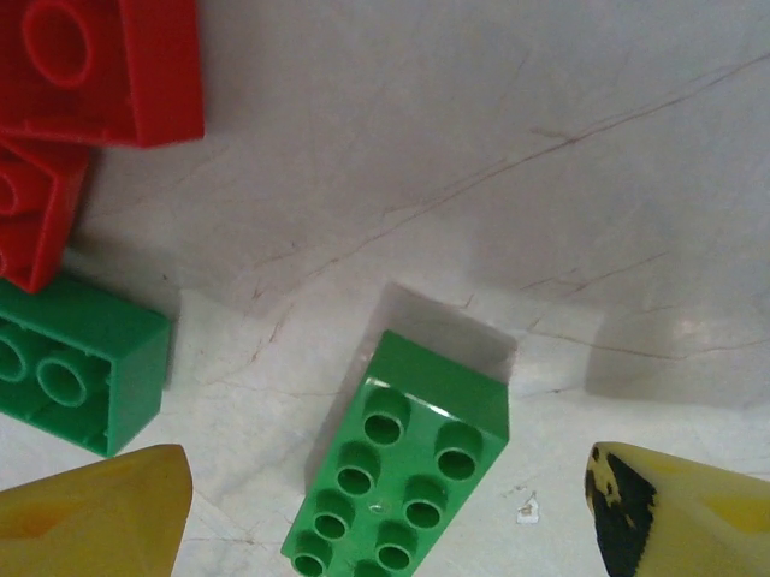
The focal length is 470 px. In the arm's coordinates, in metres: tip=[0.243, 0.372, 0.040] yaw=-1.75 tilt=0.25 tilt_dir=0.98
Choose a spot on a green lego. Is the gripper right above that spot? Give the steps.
Green lego: pixel (424, 429)
Going straight down, the gripper lands at: (392, 450)
Error right in the picture: about 0.006 m
Error up in the picture: about 0.005 m
Picture right, in the arm's axes = (cos(yaw), sin(yaw)) = (cos(-1.75), sin(-1.75)) = (-0.178, -0.984)
Picture up, in the arm's axes = (-sin(yaw), cos(yaw)) = (0.984, -0.178)
Move = error right * picture right + error up * picture up = 0.006 * (-0.178, -0.984) + 0.005 * (0.984, -0.178) = (0.004, -0.007) m
New position = tip + move = (0.243, 0.372) + (0.004, -0.007) = (0.247, 0.365) m
Length of the move = sqrt(0.004^2 + (-0.007)^2) = 0.008 m
Lined up (within 0.02 m)? 0.008 < 0.02, so yes
